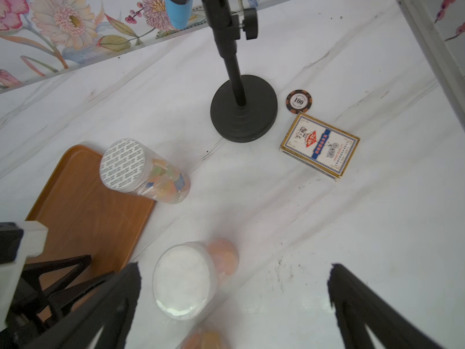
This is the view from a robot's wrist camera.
**Distance the end effector must still advance to come level with the cylindrical jar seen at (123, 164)?
(A) 6 cm (B) 8 cm (C) 17 cm (D) 12 cm**
D

**The blue-and-gold box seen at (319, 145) within 10 cm of the fingers' ends?
(A) No (B) Yes**
A

**The cylindrical jar, left or right of the fingertips, and how much?
(A) left by 12 cm (B) right by 12 cm**
A

